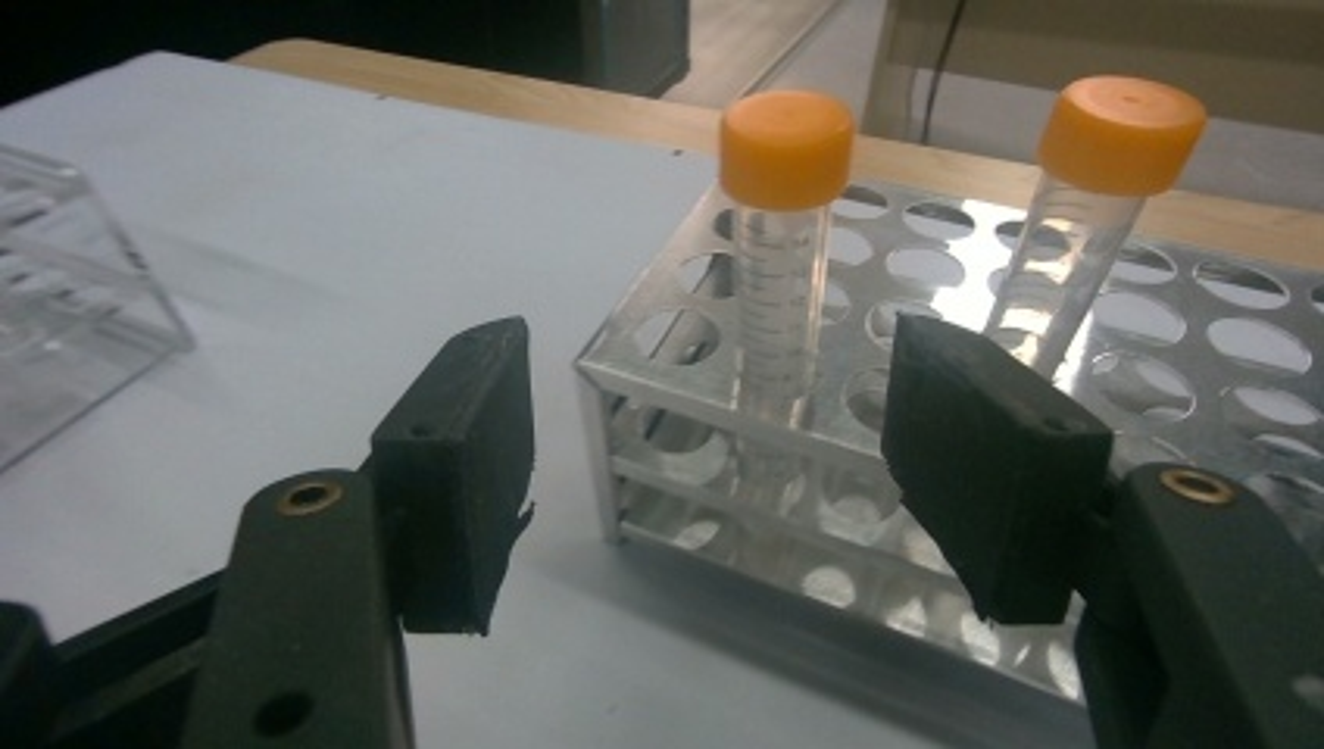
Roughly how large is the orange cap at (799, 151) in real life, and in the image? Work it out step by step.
Physical span ≈ 1.9 cm
Edge pixels: (721, 147), (849, 154)
Apparent span = √((849 − 721)² + (154 − 147)²) = 128 px
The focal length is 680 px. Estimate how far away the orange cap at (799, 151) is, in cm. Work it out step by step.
Distance = focal length × physical span ÷ apparent span = 680 × 1.9 ÷ 128 = 10.1 cm
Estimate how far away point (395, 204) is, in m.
0.330
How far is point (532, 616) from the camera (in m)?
0.181
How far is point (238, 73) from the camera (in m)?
0.447
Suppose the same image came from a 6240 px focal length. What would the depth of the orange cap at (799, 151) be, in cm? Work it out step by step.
Distance = focal length × physical span ÷ apparent span = 6240 × 1.9 ÷ 128 = 92.6 cm
